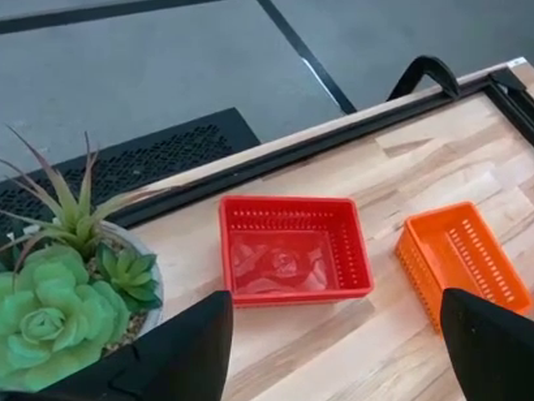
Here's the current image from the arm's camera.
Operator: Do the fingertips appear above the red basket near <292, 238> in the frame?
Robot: no
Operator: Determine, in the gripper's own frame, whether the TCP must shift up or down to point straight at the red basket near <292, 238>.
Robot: down
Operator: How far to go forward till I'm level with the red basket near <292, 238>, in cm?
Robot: 38.4 cm
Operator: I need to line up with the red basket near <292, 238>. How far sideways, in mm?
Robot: 19 mm to the left
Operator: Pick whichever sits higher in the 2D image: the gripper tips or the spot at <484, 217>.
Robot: the spot at <484, 217>
